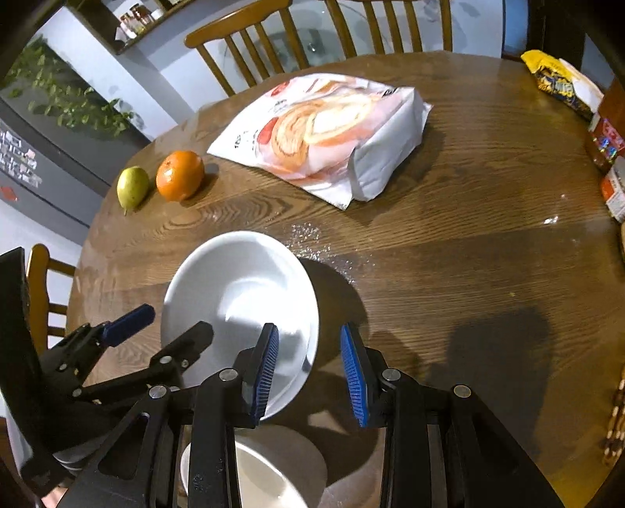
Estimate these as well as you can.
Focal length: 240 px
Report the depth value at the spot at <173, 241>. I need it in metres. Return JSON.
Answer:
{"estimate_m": 0.240}
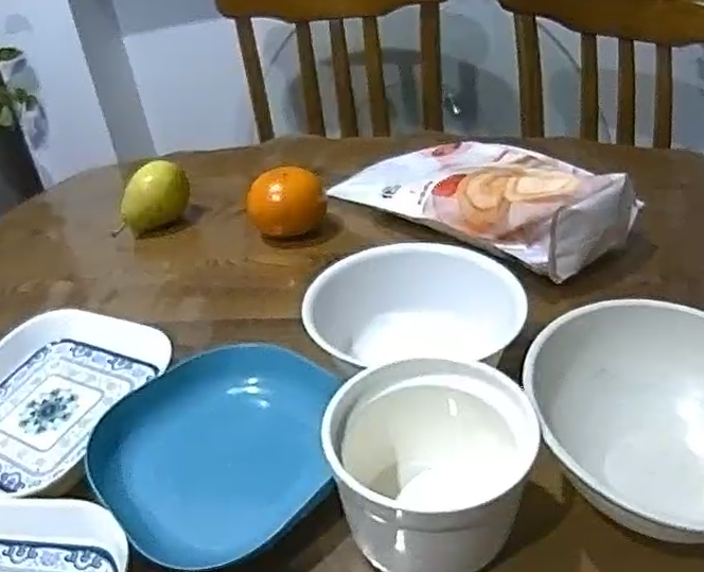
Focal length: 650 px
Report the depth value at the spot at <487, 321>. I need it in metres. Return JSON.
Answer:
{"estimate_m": 0.361}
